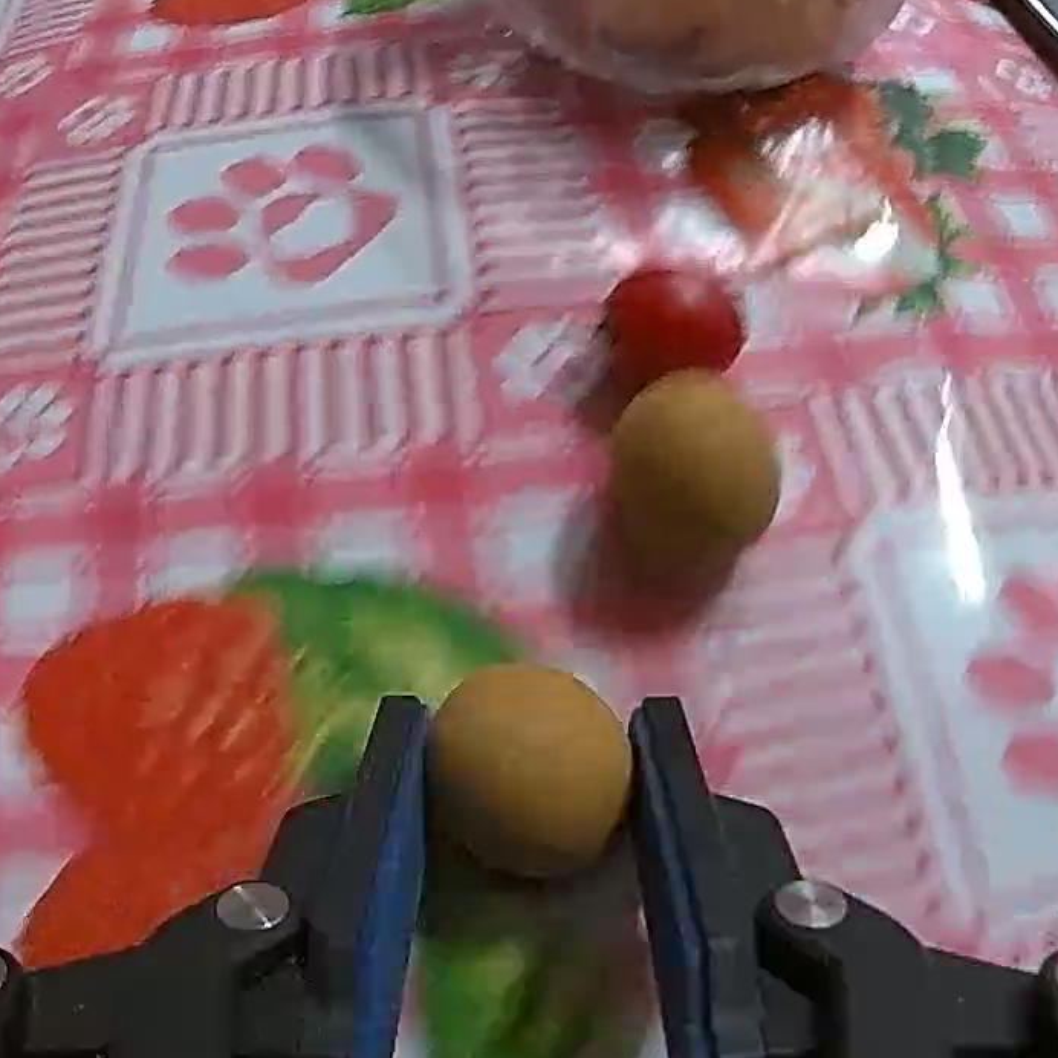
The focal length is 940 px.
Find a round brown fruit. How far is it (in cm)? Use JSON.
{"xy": [532, 789], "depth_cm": 9.9}
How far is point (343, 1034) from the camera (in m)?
0.064
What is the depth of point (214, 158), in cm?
19.0
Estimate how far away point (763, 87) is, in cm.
20.0
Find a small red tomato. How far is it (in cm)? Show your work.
Location: (673, 321)
Edges: (604, 331), (737, 310)
Size in the image = √((737 - 604)² + (331 - 310)²) = 135 px
Actual size ≈ 2.2 cm
Depth = focal length × actual size / size in the image = 940 × 2.2 / 135 = 15.3 cm
